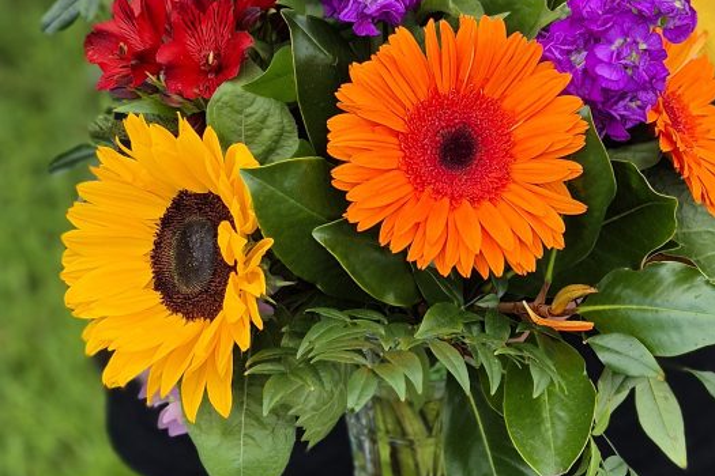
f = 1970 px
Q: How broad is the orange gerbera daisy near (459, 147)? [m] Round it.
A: Just about 0.11 meters.
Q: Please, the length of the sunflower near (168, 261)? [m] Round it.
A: About 0.12 meters, I think.
